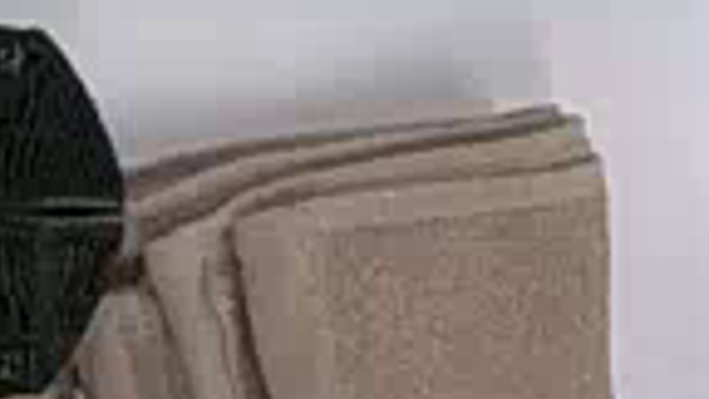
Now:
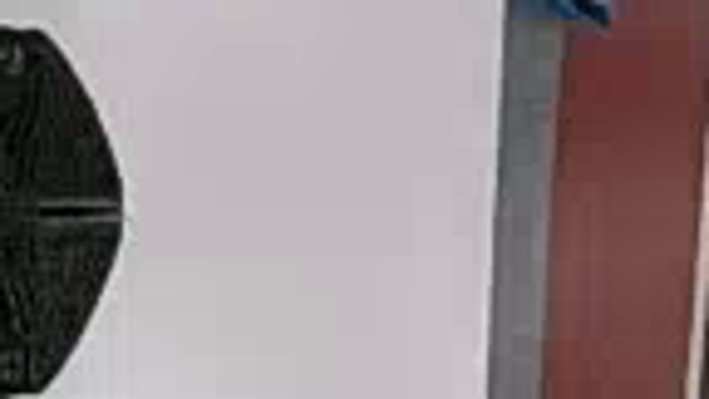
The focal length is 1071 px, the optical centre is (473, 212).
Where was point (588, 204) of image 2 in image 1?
out of view
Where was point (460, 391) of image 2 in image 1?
out of view
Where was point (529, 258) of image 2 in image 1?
out of view
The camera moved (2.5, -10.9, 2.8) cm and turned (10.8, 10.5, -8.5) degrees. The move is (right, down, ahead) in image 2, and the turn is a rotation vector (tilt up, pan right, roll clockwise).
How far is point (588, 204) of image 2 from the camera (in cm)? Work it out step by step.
In image 1: out of view, so can't triangulate
Depth by eye: about 243.9 cm
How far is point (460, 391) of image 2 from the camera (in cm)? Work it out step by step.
In image 1: out of view, so can't triangulate
Depth by eye: about 42.9 cm
